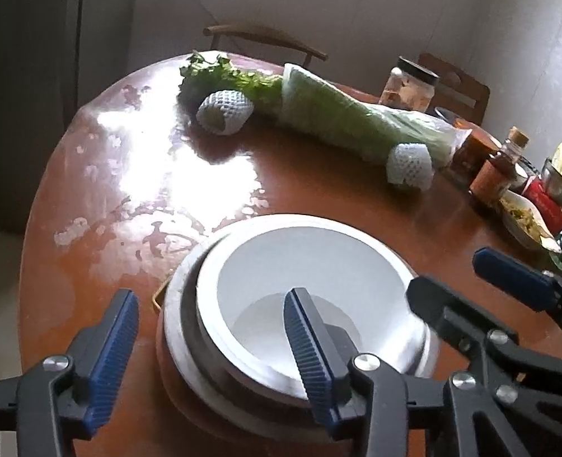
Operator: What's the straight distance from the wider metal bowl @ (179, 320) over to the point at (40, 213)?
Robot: 17.3 centimeters
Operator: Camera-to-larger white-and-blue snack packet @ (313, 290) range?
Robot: larger white-and-blue snack packet not found
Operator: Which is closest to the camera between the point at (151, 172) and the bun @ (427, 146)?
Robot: not in view
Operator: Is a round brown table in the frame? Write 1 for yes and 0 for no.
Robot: 1
